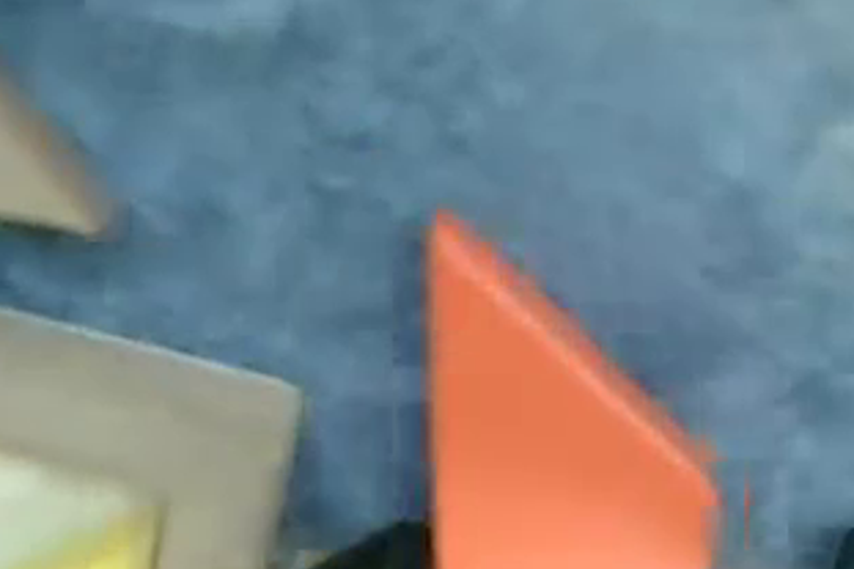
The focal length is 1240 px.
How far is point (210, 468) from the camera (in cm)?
10.9
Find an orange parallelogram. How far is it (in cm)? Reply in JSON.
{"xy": [567, 564], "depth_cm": 10.9}
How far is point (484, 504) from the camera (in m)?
0.109
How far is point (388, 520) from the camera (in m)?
0.119
